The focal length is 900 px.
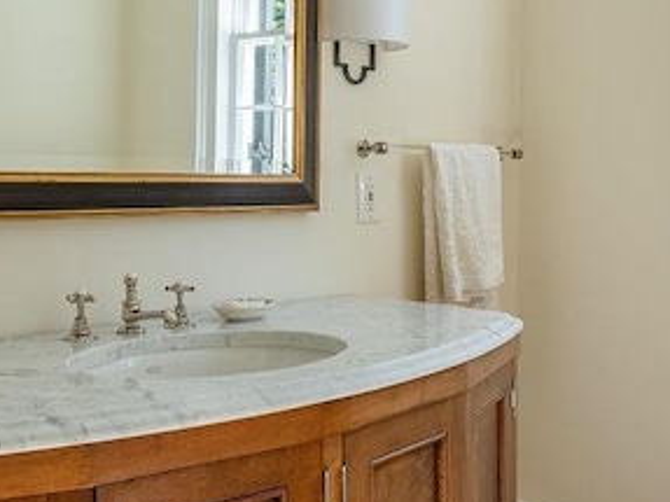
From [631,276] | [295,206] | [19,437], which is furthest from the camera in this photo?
[631,276]

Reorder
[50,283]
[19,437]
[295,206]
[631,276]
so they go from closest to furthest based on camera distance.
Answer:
[19,437], [50,283], [295,206], [631,276]

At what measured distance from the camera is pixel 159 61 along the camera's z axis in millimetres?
1783

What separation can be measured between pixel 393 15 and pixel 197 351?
88 cm

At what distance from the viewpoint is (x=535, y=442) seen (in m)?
2.65

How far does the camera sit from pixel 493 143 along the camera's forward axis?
100 inches

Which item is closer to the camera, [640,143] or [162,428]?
[162,428]

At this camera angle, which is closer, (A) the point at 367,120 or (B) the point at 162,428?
(B) the point at 162,428

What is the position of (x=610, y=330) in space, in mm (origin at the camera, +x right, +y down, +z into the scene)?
(751, 214, 2451)

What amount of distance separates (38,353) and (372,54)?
1104mm

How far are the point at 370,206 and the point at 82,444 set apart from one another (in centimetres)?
124

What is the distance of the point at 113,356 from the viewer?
5.04ft

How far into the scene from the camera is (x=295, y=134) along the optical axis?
2.00 metres

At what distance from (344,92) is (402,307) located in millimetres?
544

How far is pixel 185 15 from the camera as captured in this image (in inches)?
71.6

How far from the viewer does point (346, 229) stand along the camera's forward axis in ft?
7.05

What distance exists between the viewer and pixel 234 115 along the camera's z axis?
191 cm

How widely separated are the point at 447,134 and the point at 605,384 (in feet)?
2.66

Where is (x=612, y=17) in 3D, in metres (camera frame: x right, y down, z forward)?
(0.75, -0.63, 2.39)

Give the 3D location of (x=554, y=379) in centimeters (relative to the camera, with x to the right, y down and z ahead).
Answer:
(63, 37, 259)

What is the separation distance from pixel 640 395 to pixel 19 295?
1.61m

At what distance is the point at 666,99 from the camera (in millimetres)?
2277

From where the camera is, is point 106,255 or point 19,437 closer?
point 19,437
